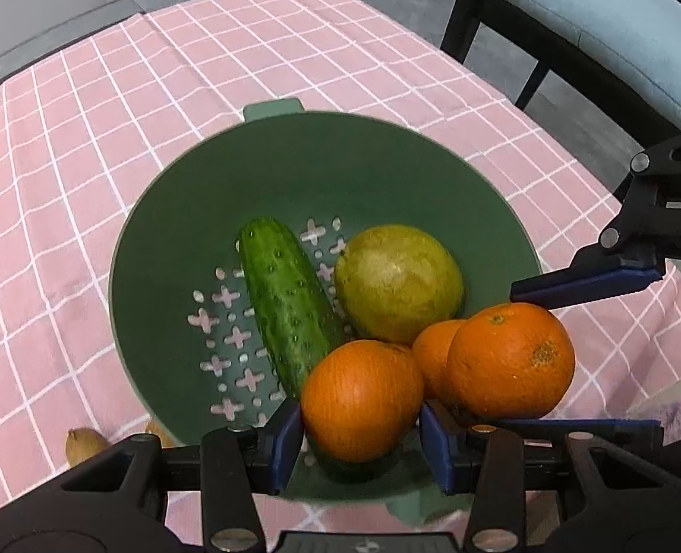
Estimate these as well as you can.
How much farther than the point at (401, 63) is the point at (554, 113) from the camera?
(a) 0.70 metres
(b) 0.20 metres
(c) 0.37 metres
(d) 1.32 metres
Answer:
a
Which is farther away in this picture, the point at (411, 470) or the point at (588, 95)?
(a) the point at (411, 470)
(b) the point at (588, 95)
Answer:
b
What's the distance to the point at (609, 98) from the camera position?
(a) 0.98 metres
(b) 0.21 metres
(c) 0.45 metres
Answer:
c
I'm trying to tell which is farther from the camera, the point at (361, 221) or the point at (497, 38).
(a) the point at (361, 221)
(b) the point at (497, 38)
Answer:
b
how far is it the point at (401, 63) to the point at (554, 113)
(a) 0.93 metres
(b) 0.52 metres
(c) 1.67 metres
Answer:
a
